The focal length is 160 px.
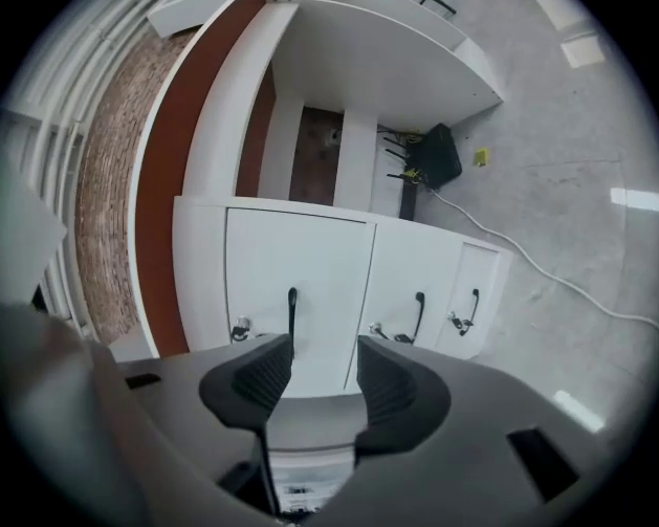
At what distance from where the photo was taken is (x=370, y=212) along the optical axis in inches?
27.27

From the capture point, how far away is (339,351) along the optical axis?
0.228 m

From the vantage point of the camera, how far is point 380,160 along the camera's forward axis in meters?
0.648

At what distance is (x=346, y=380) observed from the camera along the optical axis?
247 mm

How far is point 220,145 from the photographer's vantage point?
0.478ft

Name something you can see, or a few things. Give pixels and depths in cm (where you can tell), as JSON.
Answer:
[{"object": "top drawer", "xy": [297, 257], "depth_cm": 18.9}, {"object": "bottom drawer", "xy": [478, 269]}, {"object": "key", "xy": [239, 329], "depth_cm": 17.6}]

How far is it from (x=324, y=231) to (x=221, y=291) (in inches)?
6.01

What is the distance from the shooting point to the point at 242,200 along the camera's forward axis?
16.4cm

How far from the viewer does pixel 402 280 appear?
0.219 m

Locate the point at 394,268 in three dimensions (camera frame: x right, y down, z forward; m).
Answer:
(0.091, 0.008, 0.213)

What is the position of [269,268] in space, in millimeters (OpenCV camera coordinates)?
(-72, 7, 185)

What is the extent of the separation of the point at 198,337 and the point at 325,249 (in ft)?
0.740

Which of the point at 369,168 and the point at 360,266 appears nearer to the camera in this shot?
the point at 360,266

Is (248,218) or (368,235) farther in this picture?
(368,235)

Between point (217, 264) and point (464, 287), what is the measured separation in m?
0.425

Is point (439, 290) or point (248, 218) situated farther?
point (439, 290)

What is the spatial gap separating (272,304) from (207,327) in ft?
0.346

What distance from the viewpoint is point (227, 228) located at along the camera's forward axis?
16.7 cm
